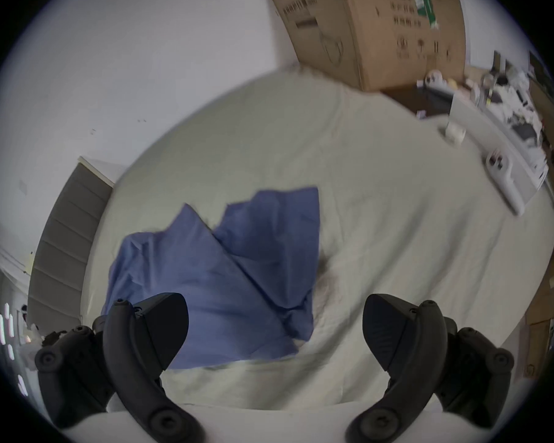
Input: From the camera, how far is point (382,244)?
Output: 194 mm
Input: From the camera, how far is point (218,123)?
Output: 522 mm
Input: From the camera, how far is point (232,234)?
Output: 275 mm
